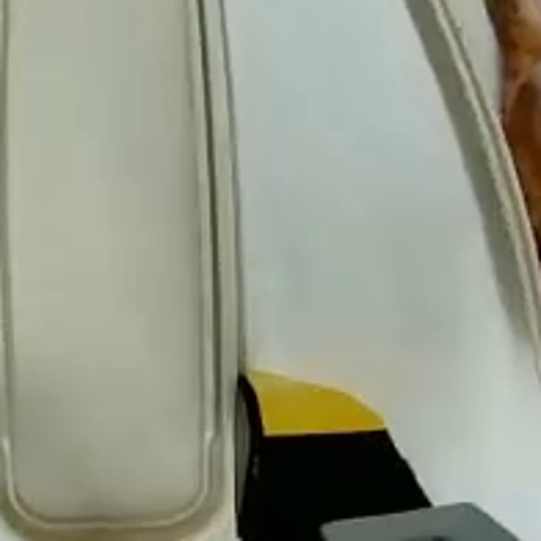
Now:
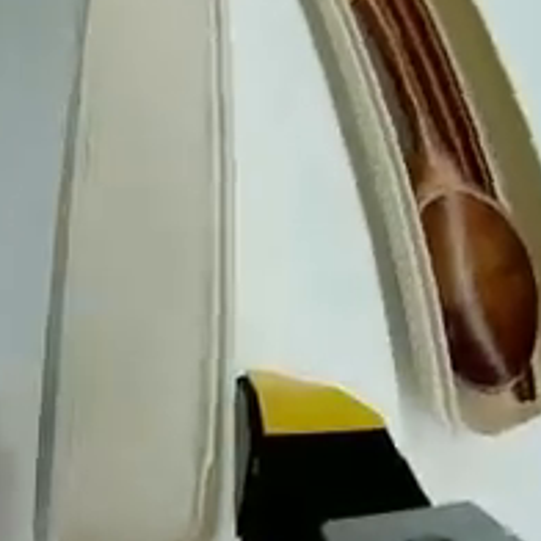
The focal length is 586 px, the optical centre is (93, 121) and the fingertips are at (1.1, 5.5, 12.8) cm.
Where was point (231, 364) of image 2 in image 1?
[237, 339]
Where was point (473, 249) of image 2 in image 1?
out of view
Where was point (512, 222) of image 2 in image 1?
out of view
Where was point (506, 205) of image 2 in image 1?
out of view
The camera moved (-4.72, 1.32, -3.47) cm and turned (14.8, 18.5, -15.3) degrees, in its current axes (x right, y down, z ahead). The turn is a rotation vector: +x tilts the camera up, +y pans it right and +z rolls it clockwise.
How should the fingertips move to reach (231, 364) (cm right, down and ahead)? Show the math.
Same point in image 1: (237, 339)
Lens distortion: large, but it mostly cancels out here
Without the rotation = (237, 339) rotated by (-14.8, -18.5, 15.3) degrees = (-40, 539)
Parallax in x = -40 - 231 = -271 px
Pixels from centre = -40 - 93 = -133 px
Depth = (focal length * move right - pixels from centre * move ahead) / parallax = (586 * (-4.72) - (-133) * (-3.47)) / (-271) = (-2765.92 - 461.51) / (-271) = -3227.43 / (-271) = 11.9 cm
Right of the camera ~ 3.1 cm
Down from the camera ~ 5.4 cm
Offset = (right, down, depth) - fingertips = (3.1, 5.4, 11.9) - (1.1, 5.5, 12.8) = (2.0, -0.1, -0.9) cm
Between the fingers? yes
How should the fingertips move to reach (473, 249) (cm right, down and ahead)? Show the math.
Same point in image 1: out of view, so can't triangulate
Depth by eye ~ 13.4 cm
Right of the camera ~ 10.5 cm
Down from the camera ~ 3.5 cm
Offset = (right, down, depth) - fingertips = (10.5, 3.5, 13.4) - (1.1, 5.5, 12.8) = (9.4, -2.0, 0.6) cm
Between the fingers? no
